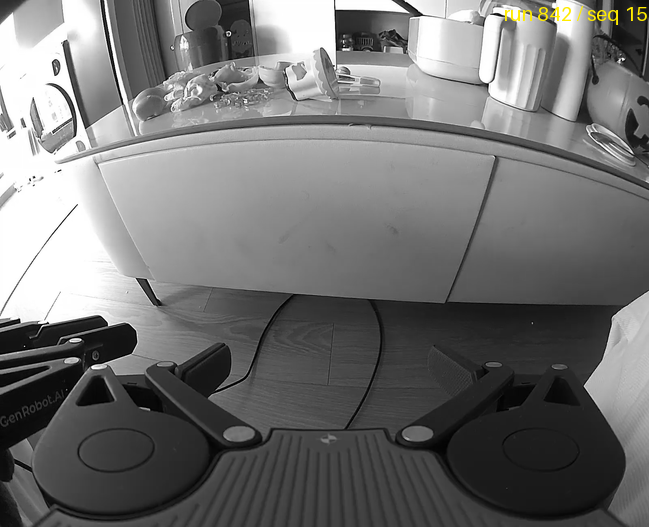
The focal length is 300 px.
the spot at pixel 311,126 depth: 23 cm
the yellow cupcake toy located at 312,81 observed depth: 23 cm
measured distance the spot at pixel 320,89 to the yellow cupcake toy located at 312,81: 1 cm
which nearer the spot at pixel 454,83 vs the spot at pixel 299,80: the spot at pixel 299,80
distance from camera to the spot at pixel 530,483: 4 cm
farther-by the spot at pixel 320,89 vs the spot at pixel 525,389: 16 cm
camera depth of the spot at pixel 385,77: 34 cm
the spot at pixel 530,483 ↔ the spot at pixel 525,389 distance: 5 cm
